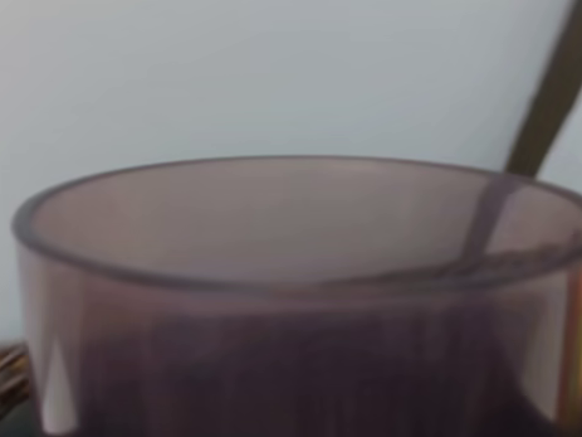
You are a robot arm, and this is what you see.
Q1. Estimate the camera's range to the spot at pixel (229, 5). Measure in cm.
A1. 33.8

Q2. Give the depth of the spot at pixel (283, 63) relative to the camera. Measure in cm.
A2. 37.1

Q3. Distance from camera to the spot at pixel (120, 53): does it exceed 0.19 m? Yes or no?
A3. yes

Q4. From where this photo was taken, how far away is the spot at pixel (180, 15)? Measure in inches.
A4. 13.0

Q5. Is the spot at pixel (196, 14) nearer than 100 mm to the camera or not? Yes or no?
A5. no

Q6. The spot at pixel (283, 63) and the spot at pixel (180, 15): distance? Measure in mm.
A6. 62

